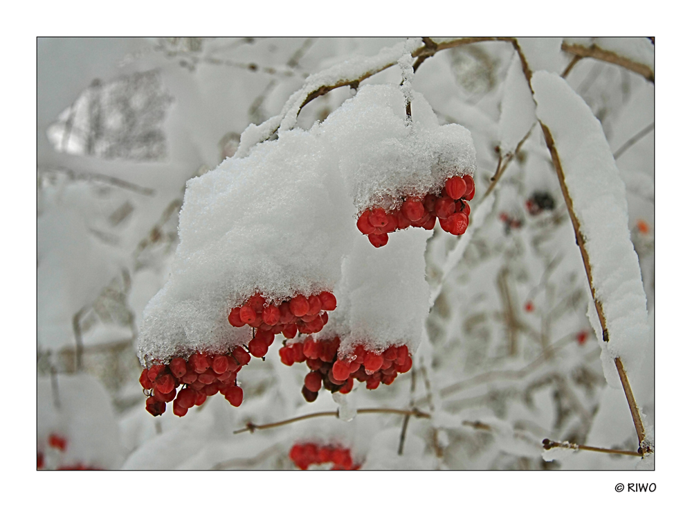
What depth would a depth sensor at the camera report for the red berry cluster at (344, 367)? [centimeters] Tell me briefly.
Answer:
Its depth is about 24.0 cm.
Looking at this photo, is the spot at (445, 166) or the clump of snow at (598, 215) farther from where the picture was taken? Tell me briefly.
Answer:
The clump of snow at (598, 215) is farther.
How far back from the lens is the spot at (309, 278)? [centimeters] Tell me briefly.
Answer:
About 21.9 cm.
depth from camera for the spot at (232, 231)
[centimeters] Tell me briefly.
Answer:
The spot at (232, 231) sits about 22.4 cm away.
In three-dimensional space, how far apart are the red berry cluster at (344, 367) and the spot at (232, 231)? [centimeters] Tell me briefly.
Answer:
It's about 7.0 cm.
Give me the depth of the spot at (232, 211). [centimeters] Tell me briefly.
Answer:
That's 22.6 cm.
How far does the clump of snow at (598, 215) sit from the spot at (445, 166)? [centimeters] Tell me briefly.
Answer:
Best guess: 8.0 cm.
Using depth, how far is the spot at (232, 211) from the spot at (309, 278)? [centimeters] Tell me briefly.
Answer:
Looks like 4.0 cm.
